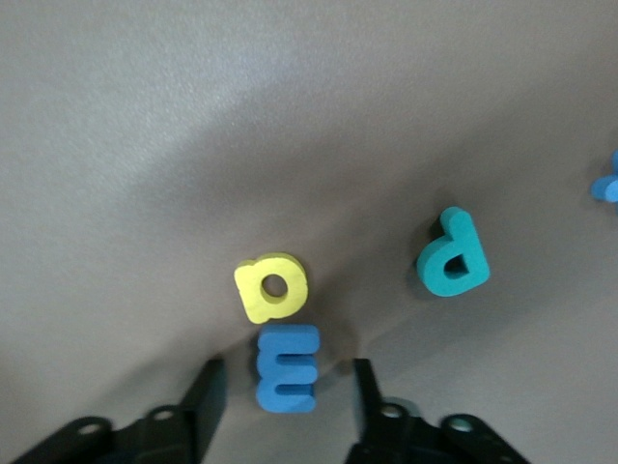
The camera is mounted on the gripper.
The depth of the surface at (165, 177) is 0.133 m.
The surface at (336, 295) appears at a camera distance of 0.149 m.
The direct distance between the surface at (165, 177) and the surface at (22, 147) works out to 0.048 m.
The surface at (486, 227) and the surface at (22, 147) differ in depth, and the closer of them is the surface at (22, 147).
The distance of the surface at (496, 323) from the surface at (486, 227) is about 0.043 m.
